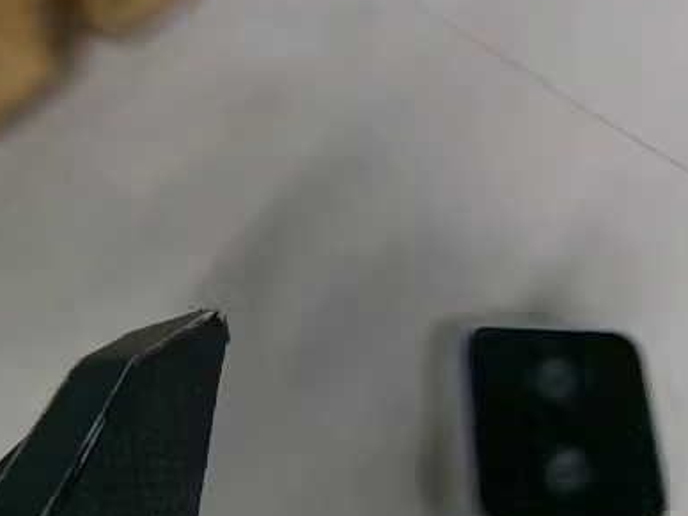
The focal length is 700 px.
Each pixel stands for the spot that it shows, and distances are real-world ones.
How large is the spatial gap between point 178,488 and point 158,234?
0.313 ft

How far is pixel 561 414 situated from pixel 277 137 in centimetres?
9.9

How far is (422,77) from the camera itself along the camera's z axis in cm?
20.6

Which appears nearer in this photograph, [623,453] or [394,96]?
[623,453]

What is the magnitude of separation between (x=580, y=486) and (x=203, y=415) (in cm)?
8.7

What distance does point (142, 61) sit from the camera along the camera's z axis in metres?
0.19

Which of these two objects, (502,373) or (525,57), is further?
(525,57)

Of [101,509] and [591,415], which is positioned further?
[591,415]

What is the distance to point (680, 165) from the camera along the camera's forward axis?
21.1cm

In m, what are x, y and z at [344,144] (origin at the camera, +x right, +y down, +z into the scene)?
(0.001, -0.030, 0.190)

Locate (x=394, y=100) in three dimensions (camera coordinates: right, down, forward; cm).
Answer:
(1.5, -4.5, 20.0)

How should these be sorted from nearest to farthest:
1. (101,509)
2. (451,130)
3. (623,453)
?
(101,509) < (623,453) < (451,130)

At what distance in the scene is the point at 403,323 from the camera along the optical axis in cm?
17.0

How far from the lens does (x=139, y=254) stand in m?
0.16

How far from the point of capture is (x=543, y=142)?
8.05 inches

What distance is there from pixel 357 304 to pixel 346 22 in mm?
89

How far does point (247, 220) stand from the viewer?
17.3 cm

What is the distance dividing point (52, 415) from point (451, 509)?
0.10 m

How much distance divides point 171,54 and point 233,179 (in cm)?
4.1

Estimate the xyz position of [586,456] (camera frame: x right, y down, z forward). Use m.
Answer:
(0.051, 0.042, 0.144)

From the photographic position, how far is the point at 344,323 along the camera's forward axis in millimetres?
166

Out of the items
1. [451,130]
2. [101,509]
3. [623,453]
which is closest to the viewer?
[101,509]

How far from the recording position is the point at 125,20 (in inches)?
7.09
